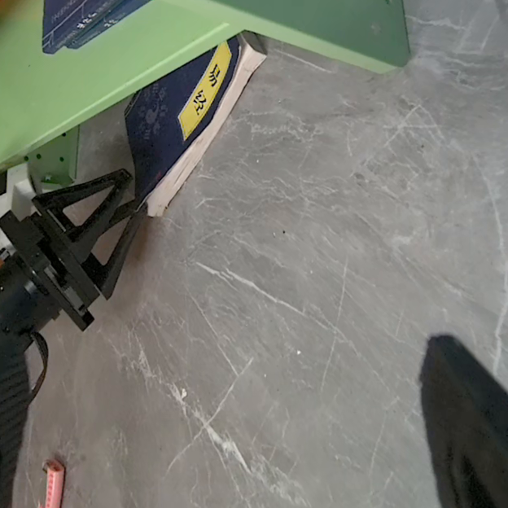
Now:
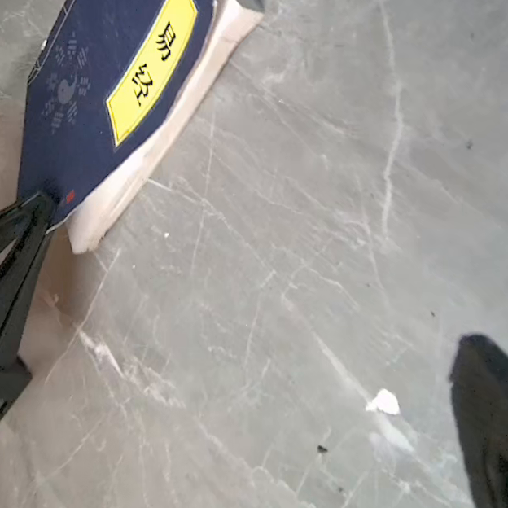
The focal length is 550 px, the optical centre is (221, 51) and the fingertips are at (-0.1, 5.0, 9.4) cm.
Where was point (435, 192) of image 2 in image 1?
out of view
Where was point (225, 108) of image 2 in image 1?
[357, 256]
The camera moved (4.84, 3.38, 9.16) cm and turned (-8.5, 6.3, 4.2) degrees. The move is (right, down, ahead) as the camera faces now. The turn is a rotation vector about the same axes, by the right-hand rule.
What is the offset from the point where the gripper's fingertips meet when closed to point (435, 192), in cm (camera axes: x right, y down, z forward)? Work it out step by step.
Match in image 1: out of view, so can't triangulate
Depth by eye ≈ 17.7 cm
Right of the camera ≈ 6.9 cm
Down from the camera ≈ 4.3 cm
Offset = (right, down, depth) − fingertips = (6.9, 4.3, 17.7) − (-0.1, 5.0, 9.4) = (7.0, -0.7, 8.3) cm
Would closing now pinch that exact spot? no
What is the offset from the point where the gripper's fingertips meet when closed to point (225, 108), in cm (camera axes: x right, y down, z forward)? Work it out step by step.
Match in image 1: (357, 256)
Lens distortion: small
Without the rotation = (357, 256) rotated by (8.5, -6.3, -4.2) degrees = (301, 156)
Disparity in x = 301 − 225 = 76 px
Pixels from centre = 301 − 221 = 80 px
Depth = (focal length × move right − pixels from centre × move ahead) ÷ disparity = (550 × 4.84 − 80 × 9.16) ÷ 76 = (2662 − 732.8) ÷ 76 = 1929.2 ÷ 76 = 25.4 cm
Right of the camera = (x − centre x) × depth ÷ focal length = (225 − 221) × 25.4 ÷ 550 = 0.2 cm
Down from the camera = (y − centre y) × depth ÷ focal length = (108 − 51) × 25.4 ÷ 550 = 2.6 cm
Offset = (right, down, depth) − fingertips = (0.2, 2.6, 25.4) − (-0.1, 5.0, 9.4) = (0.3, -2.4, 16.0) cm
Would closing now pinch that exact spot? no
